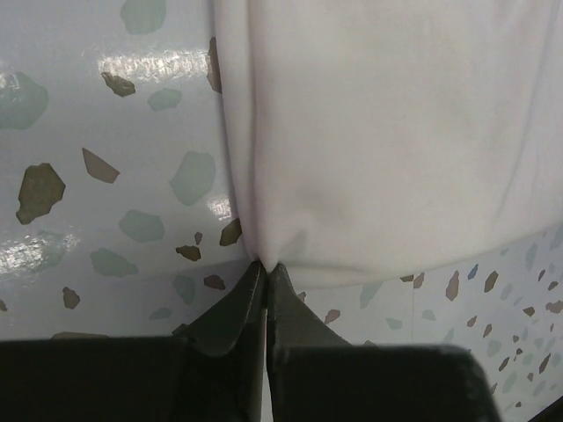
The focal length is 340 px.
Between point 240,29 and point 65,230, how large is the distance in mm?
92

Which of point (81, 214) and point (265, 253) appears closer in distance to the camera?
point (81, 214)

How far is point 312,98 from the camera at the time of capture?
138 mm

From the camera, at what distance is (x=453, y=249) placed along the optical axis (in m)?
0.182

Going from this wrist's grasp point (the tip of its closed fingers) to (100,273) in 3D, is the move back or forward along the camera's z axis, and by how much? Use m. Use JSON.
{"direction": "back", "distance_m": 0.025}

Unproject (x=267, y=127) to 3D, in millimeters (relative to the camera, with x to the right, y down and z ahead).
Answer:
(-7, -33, 132)

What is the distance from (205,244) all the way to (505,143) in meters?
0.166

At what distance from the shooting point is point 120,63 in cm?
11.0

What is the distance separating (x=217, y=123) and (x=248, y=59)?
2.6 cm

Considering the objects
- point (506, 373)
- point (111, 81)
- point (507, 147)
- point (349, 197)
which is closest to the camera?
point (111, 81)

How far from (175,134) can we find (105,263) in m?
0.053

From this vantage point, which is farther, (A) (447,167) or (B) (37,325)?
(A) (447,167)

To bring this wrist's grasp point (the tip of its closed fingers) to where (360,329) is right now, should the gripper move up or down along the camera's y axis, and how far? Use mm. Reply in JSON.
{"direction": "down", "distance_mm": 40}

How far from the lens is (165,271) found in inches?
5.27

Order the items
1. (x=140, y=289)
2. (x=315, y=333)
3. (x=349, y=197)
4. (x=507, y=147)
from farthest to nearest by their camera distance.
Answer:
(x=507, y=147) > (x=349, y=197) > (x=140, y=289) > (x=315, y=333)

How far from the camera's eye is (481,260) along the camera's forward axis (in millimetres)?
225

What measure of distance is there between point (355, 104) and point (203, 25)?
68 millimetres

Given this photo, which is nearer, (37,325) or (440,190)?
(37,325)

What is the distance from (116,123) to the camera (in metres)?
0.114

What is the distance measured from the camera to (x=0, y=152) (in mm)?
102

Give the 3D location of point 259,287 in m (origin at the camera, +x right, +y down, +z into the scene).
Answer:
(-0.009, 0.024, 0.113)

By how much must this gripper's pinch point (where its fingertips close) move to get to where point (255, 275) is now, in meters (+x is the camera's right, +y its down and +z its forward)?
(-0.003, -0.002, -0.025)

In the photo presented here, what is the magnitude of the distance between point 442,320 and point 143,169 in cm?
20.2

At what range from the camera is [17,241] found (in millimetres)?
110

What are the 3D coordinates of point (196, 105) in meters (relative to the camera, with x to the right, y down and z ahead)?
(-0.033, -0.039, 0.124)

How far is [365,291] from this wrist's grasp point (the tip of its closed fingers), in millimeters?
64

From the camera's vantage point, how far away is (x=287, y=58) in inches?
5.05
